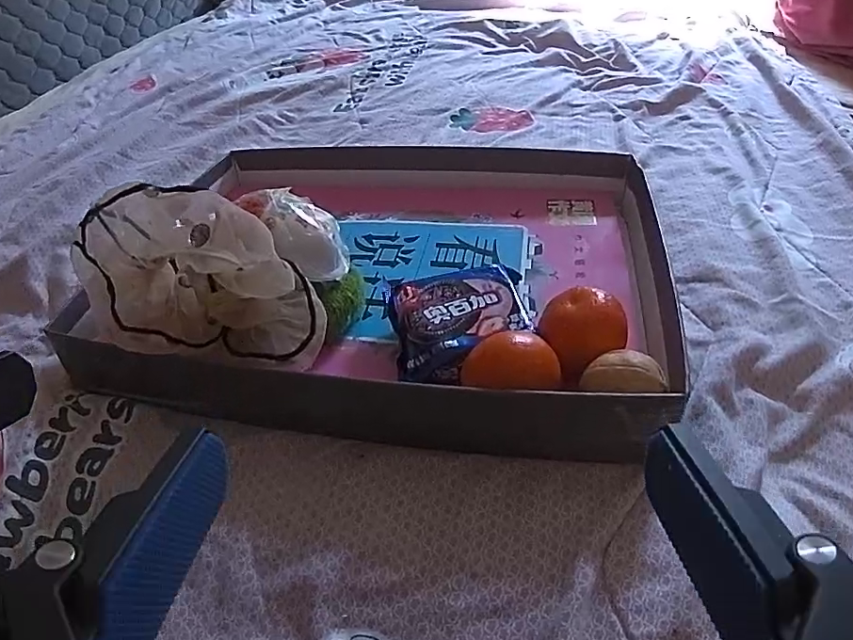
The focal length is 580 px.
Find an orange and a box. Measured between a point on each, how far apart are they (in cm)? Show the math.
Orange: pixel (510, 360), depth ≈ 21.4 cm
Box: pixel (599, 427), depth ≈ 20.6 cm
Difference in the image plane ≈ 4.2 cm
Depth difference = 21.4 − 20.6 = 0.8 cm
Distance = √(difference in the image plane² + depth difference²) = √(4.2² + 0.8²) = 4.3 cm
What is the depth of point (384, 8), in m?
0.890
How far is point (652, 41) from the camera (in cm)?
69.1
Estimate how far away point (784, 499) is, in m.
0.192
